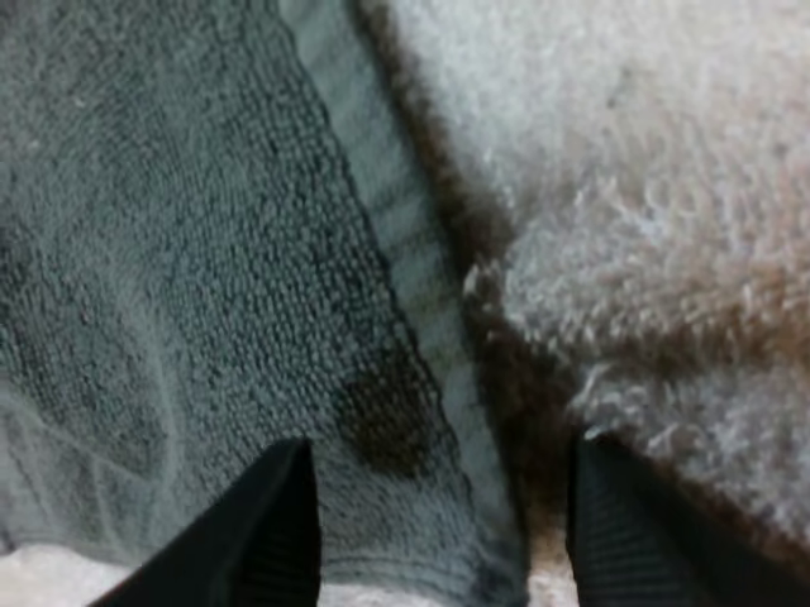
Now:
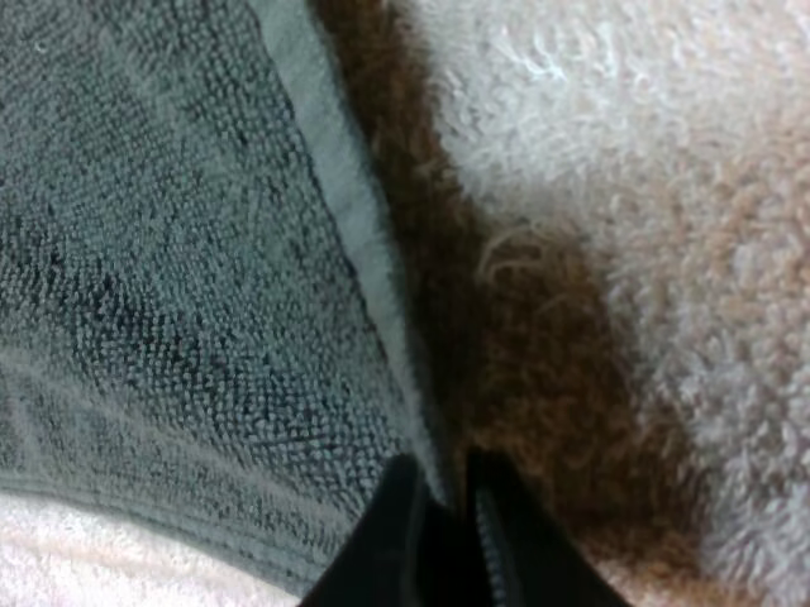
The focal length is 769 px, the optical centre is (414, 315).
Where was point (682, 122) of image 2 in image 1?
out of view
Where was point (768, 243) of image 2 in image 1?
out of view
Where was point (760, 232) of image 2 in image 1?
out of view
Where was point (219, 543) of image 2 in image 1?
out of view
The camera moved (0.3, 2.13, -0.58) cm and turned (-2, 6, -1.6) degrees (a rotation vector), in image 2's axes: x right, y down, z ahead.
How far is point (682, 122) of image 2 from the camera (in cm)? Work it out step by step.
Same point in image 1: out of view, so can't triangulate
Depth by eye ≈ 10.7 cm
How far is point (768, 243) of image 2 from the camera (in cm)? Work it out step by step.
Same point in image 1: out of view, so can't triangulate
Depth by eye ≈ 10.6 cm
